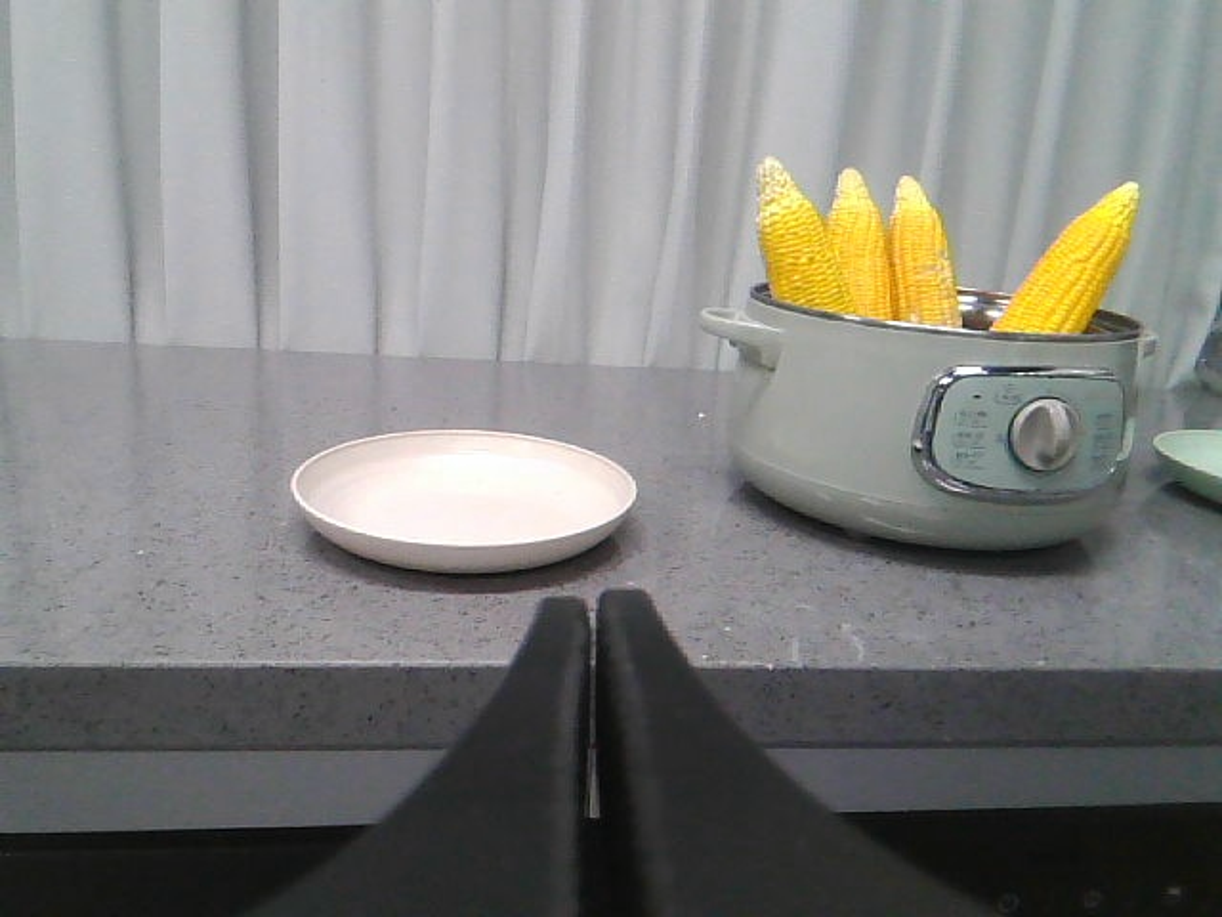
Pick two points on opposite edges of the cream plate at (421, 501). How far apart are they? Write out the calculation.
Actual size ≈ 18.6 cm
Edge pixels: (296, 501), (632, 501)
Size in pixels = 632 - 296 = 336 px
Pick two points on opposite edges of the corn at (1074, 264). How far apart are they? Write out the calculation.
Actual size ≈ 4.2 cm
Edge pixels: (1050, 247), (1106, 287)
Size in pixels = √((1106 - 1050)² + (287 - 247)²) = 69 px
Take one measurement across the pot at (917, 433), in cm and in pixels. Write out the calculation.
Actual size ≈ 12.0 cm
Edge pixels: (906, 541), (928, 328)
Size in pixels = √((928 - 906)² + (541 - 328)²) = 214 px
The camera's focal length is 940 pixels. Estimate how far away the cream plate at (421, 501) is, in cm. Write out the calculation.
Depth = focal length × actual size / size in pixels = 940 × 18.6 / 336 = 52.0 cm
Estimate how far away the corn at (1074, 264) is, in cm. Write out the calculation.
Depth = focal length × actual size / size in pixels = 940 × 4.2 / 69 = 57.2 cm
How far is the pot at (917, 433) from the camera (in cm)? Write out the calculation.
Depth = focal length × actual size / size in pixels = 940 × 12.0 / 214 = 52.7 cm
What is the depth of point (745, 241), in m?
1.009
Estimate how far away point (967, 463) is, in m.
0.506
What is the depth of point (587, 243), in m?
0.998
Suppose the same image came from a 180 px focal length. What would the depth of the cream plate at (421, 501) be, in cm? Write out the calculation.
Depth = focal length × actual size / size in pixels = 180 × 18.6 / 336 = 10.0 cm
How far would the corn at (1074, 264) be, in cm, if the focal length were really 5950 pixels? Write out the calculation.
Depth = focal length × actual size / size in pixels = 5950 × 4.2 / 69 = 362.2 cm
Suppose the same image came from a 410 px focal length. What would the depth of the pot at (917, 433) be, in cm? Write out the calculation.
Depth = focal length × actual size / size in pixels = 410 × 12.0 / 214 = 23.0 cm
